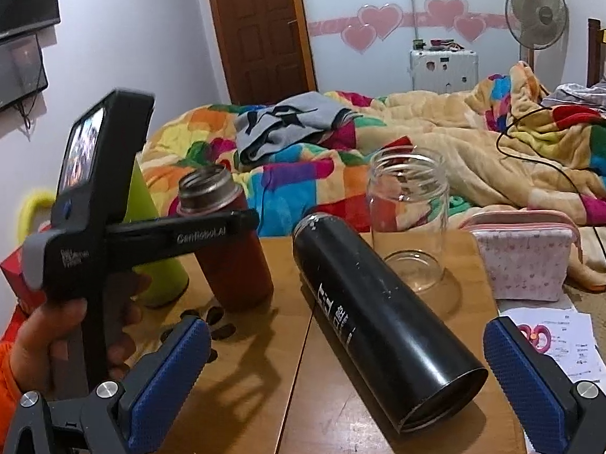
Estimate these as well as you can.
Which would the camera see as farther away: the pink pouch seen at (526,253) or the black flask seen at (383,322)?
the pink pouch

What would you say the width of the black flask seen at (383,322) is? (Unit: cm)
6.0cm

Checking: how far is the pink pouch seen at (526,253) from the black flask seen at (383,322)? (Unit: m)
0.347m

